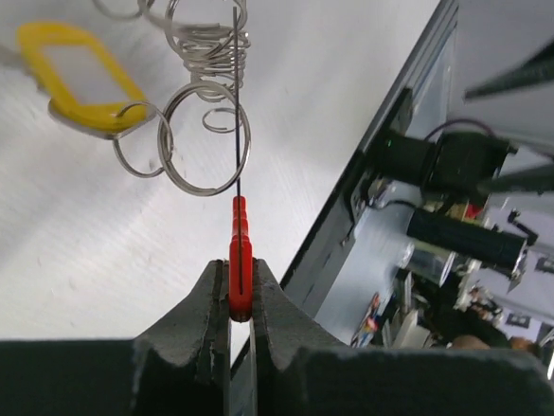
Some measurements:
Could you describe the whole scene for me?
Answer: The view looks down past a dark gripper holding a thin rod with a red end. Beyond it are several metal rings and a yellow-framed tag over a pale tabletop. Past the table's dark edge, the background is cluttered with dark equipment and other blurry items.
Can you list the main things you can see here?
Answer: Key tag, metal rings, red-tipped rod, gripper, table, background clutter
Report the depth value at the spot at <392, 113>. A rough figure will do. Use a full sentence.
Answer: From the lens, the spot at <392, 113> is about 0.57 metres away.
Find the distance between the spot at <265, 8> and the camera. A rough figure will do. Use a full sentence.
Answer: The distance between the lens and the spot at <265, 8> is 0.28 metres.
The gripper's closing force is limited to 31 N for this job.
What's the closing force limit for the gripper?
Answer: 31 N
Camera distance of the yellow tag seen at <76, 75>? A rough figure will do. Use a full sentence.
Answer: The estimated depth of the yellow tag seen at <76, 75> from the camera is 0.18 metres.
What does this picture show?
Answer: A dark gripper holds a thin rod with a red end over a pale surface, near some metal rings and a key tag.
